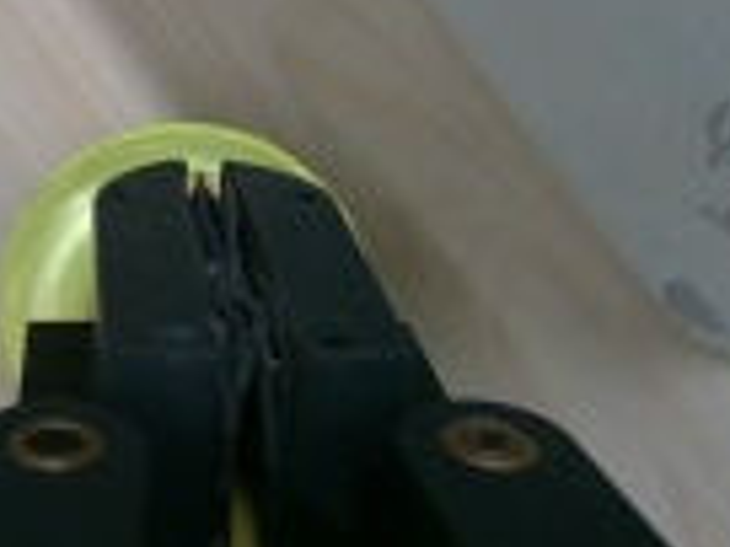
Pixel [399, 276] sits 33.5 centimeters from the camera.
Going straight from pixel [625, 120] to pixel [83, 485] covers 22.8 centimeters.
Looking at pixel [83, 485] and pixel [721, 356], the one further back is pixel [721, 356].
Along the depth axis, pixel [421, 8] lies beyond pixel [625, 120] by 5.9 centimeters.
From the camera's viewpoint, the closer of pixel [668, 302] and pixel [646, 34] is pixel [646, 34].
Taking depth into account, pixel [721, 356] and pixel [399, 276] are 8.9 centimeters apart.
